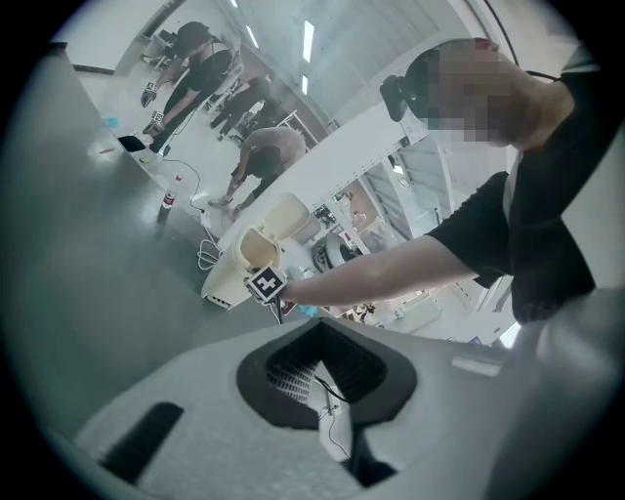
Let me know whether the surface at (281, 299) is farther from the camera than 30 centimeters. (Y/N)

Y

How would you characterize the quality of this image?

The image is somewhat hazy and shows strong fisheye distortion with dark corners.

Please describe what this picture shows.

The picture shows a tilted fisheye view of a bright indoor workspace in which a person in a dark short-sleeved shirt, whose face is pixelated, extends an arm towards a cream-colored open container on a grey surface, while other people bend over in the background.

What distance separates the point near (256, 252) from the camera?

around 74.2 centimeters

